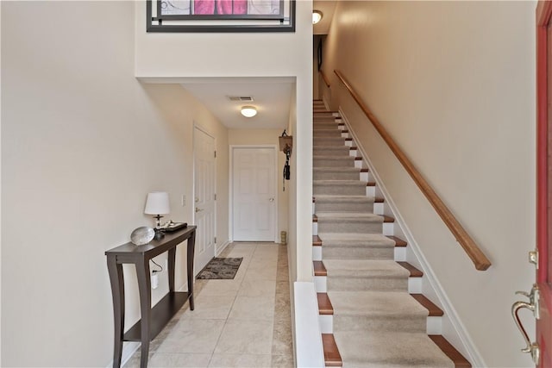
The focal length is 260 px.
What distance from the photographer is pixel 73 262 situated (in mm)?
1483

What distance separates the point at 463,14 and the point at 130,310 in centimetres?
302

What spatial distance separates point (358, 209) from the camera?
2.87 m

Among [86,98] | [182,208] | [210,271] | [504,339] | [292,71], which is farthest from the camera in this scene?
[210,271]

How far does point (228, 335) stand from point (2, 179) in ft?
6.12

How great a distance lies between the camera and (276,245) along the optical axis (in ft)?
16.7

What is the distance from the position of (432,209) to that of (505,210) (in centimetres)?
67

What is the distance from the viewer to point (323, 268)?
2.17m

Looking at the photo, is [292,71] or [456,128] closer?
[456,128]

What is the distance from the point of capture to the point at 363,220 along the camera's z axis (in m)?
2.59

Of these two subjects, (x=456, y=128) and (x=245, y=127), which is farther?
(x=245, y=127)

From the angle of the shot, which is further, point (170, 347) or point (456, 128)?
point (170, 347)

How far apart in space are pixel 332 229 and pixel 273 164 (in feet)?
9.30

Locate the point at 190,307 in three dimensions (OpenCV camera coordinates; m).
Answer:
(-0.87, 1.24, 2.66)

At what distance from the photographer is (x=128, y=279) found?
2.01 metres

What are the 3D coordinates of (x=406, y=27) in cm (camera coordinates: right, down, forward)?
(115, -138, 233)

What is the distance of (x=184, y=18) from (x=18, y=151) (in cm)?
149

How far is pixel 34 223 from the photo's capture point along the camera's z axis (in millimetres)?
1257

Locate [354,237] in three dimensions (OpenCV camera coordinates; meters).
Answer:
(0.73, 0.50, 2.47)

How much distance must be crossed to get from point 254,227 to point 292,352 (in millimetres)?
3380

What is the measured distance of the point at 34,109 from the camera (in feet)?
4.12

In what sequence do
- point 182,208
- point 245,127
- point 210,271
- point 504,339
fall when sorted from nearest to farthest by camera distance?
point 504,339 → point 182,208 → point 210,271 → point 245,127

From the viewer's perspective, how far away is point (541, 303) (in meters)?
0.69
